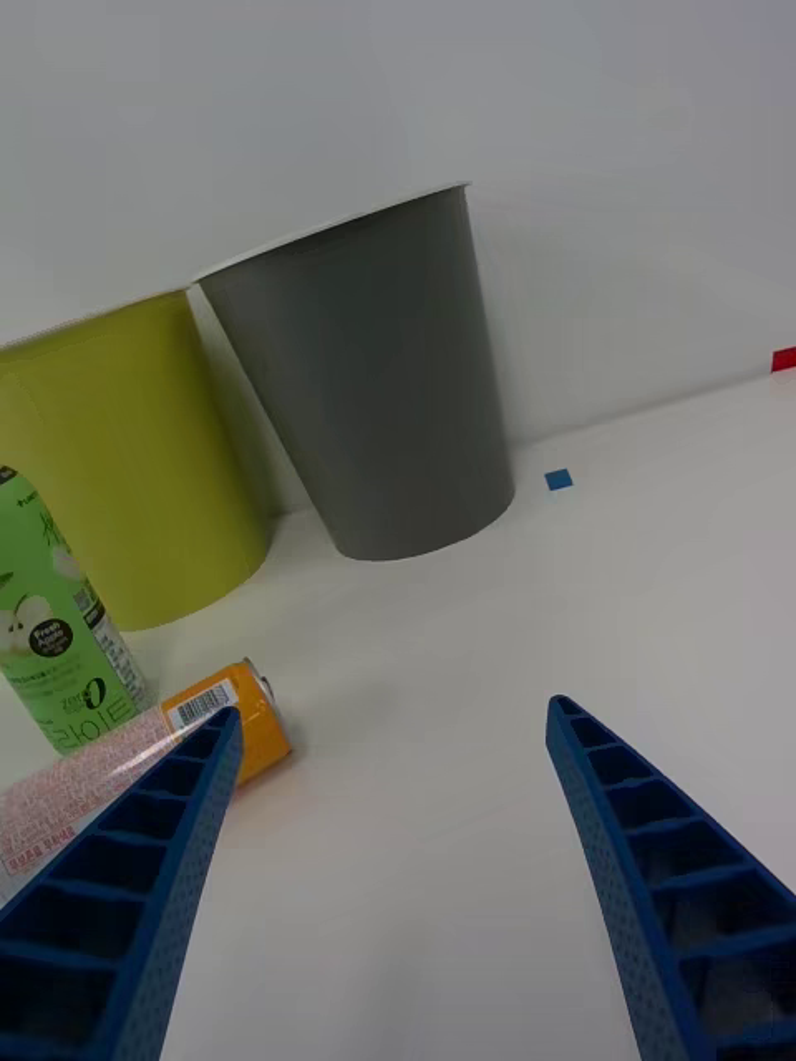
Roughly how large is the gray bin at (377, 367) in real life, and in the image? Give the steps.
Actual size ~ 22.6 cm
Edge pixels: (329, 227), (435, 548)
Size in pixels = sqrt((435 - 329)**2 + (548 - 227)**2) = 338 px
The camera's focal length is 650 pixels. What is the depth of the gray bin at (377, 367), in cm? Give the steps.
Distance from the camera = focal length * actual size / size in pixels = 650 * 22.6 / 338 = 43.5 cm
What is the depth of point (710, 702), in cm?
27.2
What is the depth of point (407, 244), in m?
0.388
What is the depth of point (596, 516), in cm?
45.1
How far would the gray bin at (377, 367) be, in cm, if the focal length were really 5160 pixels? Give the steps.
Distance from the camera = focal length * actual size / size in pixels = 5160 * 22.6 / 338 = 345.0 cm
